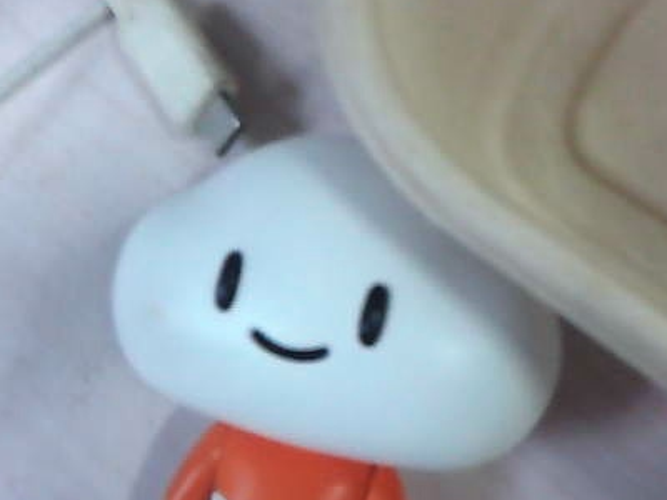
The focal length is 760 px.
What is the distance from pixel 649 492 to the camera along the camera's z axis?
105 mm

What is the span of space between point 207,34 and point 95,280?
4.7 cm

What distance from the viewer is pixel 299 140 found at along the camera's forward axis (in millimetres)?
96

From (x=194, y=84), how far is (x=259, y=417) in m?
0.06

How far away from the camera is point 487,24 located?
0.11m

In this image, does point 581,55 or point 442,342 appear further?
point 581,55

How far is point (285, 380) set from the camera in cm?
8.4

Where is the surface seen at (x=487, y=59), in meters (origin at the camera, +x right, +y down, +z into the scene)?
(0.024, -0.030, 0.118)

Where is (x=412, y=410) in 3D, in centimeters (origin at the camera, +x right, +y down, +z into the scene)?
(0.9, 1.7, 8.1)

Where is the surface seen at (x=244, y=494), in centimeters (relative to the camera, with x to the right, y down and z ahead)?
(-1.1, 3.0, 9.2)

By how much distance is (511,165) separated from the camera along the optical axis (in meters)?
0.12

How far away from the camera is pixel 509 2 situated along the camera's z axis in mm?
116

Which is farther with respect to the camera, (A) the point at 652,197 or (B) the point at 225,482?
(A) the point at 652,197

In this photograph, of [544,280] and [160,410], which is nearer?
[544,280]

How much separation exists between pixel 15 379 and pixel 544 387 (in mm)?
84

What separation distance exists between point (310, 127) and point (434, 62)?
0.04m

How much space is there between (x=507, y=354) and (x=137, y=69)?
0.269 feet

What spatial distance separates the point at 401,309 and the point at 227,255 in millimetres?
21

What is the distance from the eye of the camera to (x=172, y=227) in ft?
0.31

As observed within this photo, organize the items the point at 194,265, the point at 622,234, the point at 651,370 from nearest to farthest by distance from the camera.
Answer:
the point at 651,370
the point at 194,265
the point at 622,234

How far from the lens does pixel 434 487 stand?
109 millimetres

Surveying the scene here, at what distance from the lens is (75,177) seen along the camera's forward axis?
13.1cm

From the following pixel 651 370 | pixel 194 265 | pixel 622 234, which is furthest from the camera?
pixel 622 234
